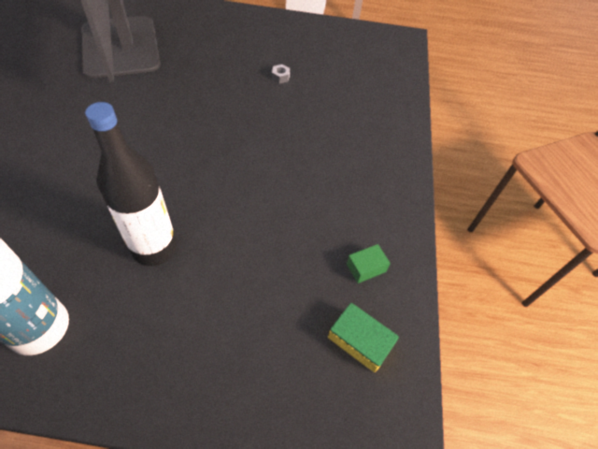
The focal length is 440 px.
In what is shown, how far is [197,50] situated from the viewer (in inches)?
41.97

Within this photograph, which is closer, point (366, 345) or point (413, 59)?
point (366, 345)

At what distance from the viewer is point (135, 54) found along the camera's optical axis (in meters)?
1.027

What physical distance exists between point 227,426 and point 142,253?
0.957 feet

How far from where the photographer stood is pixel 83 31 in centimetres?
106.4

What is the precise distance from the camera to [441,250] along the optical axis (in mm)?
1878

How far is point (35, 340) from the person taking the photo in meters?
0.612

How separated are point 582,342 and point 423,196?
1.289 metres

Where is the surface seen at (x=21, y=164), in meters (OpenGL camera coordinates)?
(-0.529, 0.115, -0.835)

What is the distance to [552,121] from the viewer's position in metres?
2.400

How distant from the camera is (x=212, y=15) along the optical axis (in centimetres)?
115.5

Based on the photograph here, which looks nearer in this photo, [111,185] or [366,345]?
[111,185]

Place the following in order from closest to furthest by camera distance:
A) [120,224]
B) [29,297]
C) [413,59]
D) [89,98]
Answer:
1. [29,297]
2. [120,224]
3. [89,98]
4. [413,59]

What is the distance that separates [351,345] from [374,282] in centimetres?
13.8

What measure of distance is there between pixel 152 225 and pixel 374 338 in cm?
36.8

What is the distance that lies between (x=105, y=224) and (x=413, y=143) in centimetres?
63.3

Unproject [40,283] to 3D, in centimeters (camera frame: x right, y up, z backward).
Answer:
(-35.3, -8.1, -59.7)

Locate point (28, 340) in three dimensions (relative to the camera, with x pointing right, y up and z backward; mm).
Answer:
(-372, -160, -602)

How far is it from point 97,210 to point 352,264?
0.464 m

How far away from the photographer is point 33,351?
2.063 feet

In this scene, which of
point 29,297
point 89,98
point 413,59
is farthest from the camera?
point 413,59

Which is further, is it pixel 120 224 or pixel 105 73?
pixel 105 73

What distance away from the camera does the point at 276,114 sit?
0.957 metres
